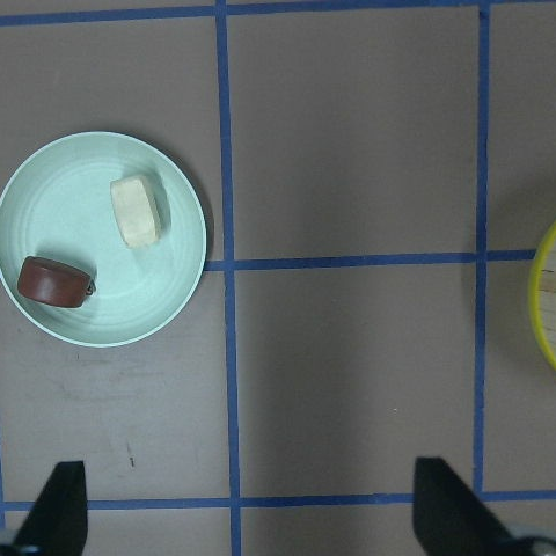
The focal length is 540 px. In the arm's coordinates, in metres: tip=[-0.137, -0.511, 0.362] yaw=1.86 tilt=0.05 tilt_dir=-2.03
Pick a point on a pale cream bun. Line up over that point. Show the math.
Pale cream bun: pixel (138, 211)
Spot straight below the gripper: (231, 311)
Gap right in the image ~ -0.083 m
Gap up in the image ~ 0.097 m
Image right, in the arm's axes = (cos(yaw), sin(yaw)) = (cos(1.86), sin(1.86)) = (-0.285, 0.958)
Image up, in the arm's axes = (-sin(yaw), cos(yaw)) = (-0.958, -0.285)
Move = gap right * image right + gap up * image up = -0.083 * (-0.285, 0.958) + 0.097 * (-0.958, -0.285) = (-0.069, -0.107) m
Goal = tip + move = (-0.137, -0.511) + (-0.069, -0.107) = (-0.206, -0.618) m
Distance to move = sqrt((-0.069)**2 + (-0.107)**2) = 0.127 m
Already lined up (within 0.02 m)? 0.127 >= 0.02, so no
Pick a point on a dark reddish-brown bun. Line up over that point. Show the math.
Dark reddish-brown bun: pixel (53, 282)
Spot straight below the gripper: (231, 311)
Gap right in the image ~ -0.161 m
Gap up in the image ~ 0.034 m
Image right, in the arm's axes = (cos(yaw), sin(yaw)) = (cos(1.86), sin(1.86)) = (-0.285, 0.958)
Image up, in the arm's axes = (-sin(yaw), cos(yaw)) = (-0.958, -0.285)
Move = gap right * image right + gap up * image up = -0.161 * (-0.285, 0.958) + 0.034 * (-0.958, -0.285) = (0.013, -0.164) m
Goal = tip + move = (-0.137, -0.511) + (0.013, -0.164) = (-0.124, -0.675) m
Distance to move = sqrt(0.013**2 + (-0.164)**2) = 0.165 m
Already lined up (within 0.02 m)? 0.165 >= 0.02, so no
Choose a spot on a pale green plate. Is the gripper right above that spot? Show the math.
Pale green plate: pixel (68, 191)
Spot straight below the gripper: (231, 311)
Gap right in the image ~ -0.157 m
Gap up in the image ~ 0.119 m
Image right, in the arm's axes = (cos(yaw), sin(yaw)) = (cos(1.86), sin(1.86)) = (-0.285, 0.958)
Image up, in the arm's axes = (-sin(yaw), cos(yaw)) = (-0.958, -0.285)
Move = gap right * image right + gap up * image up = -0.157 * (-0.285, 0.958) + 0.119 * (-0.958, -0.285) = (-0.069, -0.184) m
Goal = tip + move = (-0.137, -0.511) + (-0.069, -0.184) = (-0.206, -0.695) m
Distance to move = sqrt((-0.069)**2 + (-0.184)**2) = 0.197 m
Lined up (within 0.02 m)? 0.197 >= 0.02, so no
